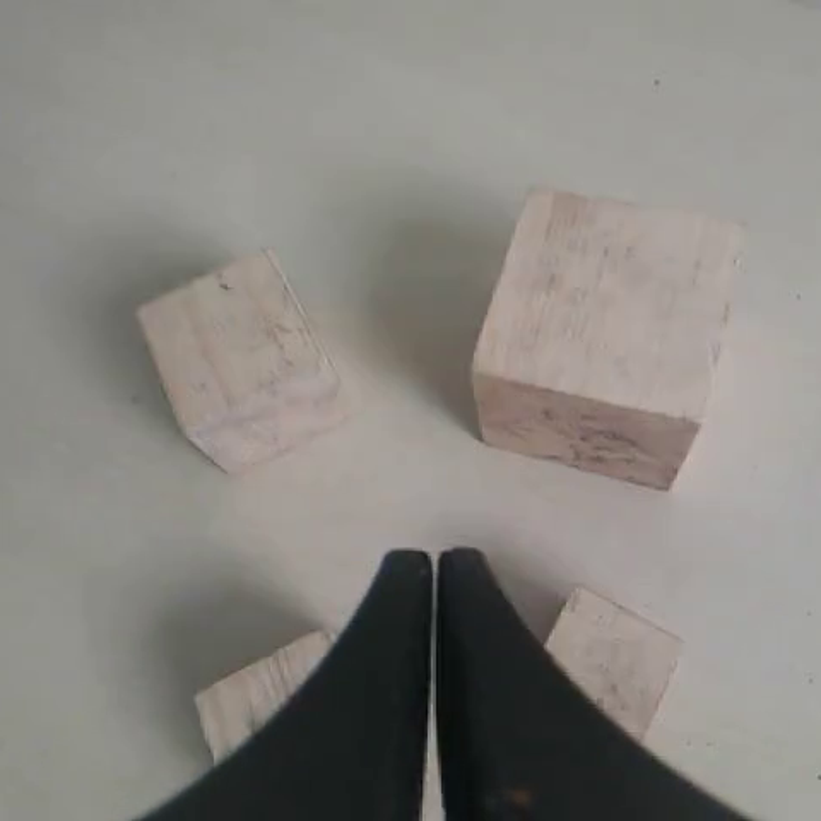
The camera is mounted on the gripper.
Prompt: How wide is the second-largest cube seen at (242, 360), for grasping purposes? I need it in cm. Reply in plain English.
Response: From the image, the width of the second-largest cube seen at (242, 360) is estimated at 5.6 cm.

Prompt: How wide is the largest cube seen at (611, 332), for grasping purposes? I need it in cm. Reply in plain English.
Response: From the image, the width of the largest cube seen at (611, 332) is estimated at 7.6 cm.

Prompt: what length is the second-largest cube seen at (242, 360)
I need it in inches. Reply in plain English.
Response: Based on the photo, the length of the second-largest cube seen at (242, 360) is estimated at 3.1 in.

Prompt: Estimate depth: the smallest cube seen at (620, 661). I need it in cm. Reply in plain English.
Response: The smallest cube seen at (620, 661) lies at roughly 27.5 cm from the camera.

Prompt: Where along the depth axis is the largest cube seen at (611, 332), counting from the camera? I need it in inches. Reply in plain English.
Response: The largest cube seen at (611, 332) lies at roughly 10.9 in from the camera.

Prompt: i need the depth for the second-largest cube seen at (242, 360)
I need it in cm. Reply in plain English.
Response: The distance from the camera to the second-largest cube seen at (242, 360) is 30.6 cm.

